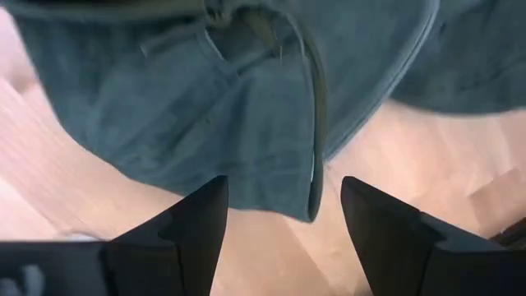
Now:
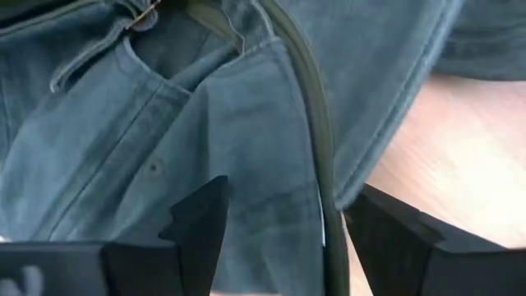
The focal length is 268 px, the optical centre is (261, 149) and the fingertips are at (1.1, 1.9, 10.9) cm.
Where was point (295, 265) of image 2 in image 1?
[292, 195]
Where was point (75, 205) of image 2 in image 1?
[153, 138]
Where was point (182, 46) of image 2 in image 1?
[237, 41]
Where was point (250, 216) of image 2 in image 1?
[263, 162]
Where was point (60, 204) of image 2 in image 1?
[143, 135]
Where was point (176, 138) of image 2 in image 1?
[226, 105]
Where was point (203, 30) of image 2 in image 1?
[252, 32]
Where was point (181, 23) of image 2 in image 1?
[237, 24]
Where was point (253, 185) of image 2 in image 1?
[269, 145]
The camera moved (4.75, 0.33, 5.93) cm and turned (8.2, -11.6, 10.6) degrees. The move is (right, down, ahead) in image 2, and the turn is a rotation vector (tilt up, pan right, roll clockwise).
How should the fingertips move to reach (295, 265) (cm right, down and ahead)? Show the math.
In image 1: (292, 195)
Lens distortion: small
With the camera's turn undone = (292, 195) rotated by (-8.2, 11.6, -10.6) degrees = (364, 227)
Parallax in x = 364 - 295 = 69 px
Pixels from centre = 364 - 261 = 103 px
Depth = (focal length × move right - pixels from centre × move ahead) / parallax = (268 × 4.75 - 103 × 5.93) / 69 = (1273 - 610.79) / 69 = 662.21 / 69 = 9.6 cm
Right of the camera = (x - centre x) × depth / focal length = (295 - 261) × 9.6 / 268 = 1.2 cm
Down from the camera = (y - centre y) × depth / focal length = (265 - 149) × 9.6 / 268 = 4.2 cm
From the fingertips = (right, down, depth) - fingertips = (1.2, 4.2, 9.6) - (1.1, 1.9, 10.9) = (0.1, 2.3, -1.3) cm
Between the fingers? maybe
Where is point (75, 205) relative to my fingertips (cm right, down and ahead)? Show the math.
In image 1: (153, 138)
Lens distortion: small
With the camera's turn undone = (153, 138) rotated by (-8.2, 11.6, -10.6) degrees = (214, 190)
Parallax in x = 214 - 75 = 139 px
Pixels from centre = 214 - 261 = -47 px
Depth = (focal length × move right - pixels from centre × move ahead) / parallax = (268 × 4.75 - (-47) × 5.93) / 139 = (1273 - (-278.71)) / 139 = 1551.71 / 139 = 11.2 cm
Right of the camera = (x - centre x) × depth / focal length = (75 - 261) × 11.2 / 268 = -7.8 cm
Down from the camera = (y - centre y) × depth / focal length = (205 - 149) × 11.2 / 268 = 2.3 cm
From the fingertips = (right, down, depth) - fingertips = (-7.8, 2.3, 11.2) - (1.1, 1.9, 10.9) = (-8.9, 0.4, 0.3) cm
Between the fingers? no
